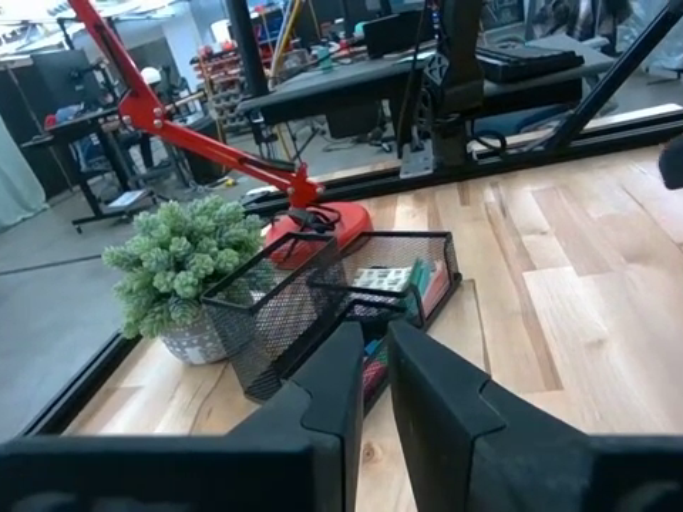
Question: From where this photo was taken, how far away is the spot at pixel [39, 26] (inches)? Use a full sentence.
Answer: The picture puts the spot at pixel [39, 26] at a depth of 165.8 inches.

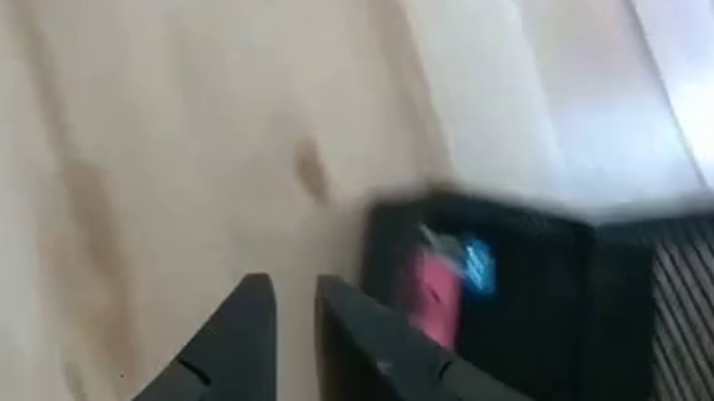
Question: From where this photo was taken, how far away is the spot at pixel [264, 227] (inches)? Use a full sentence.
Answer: The picture puts the spot at pixel [264, 227] at a depth of 7.5 inches.

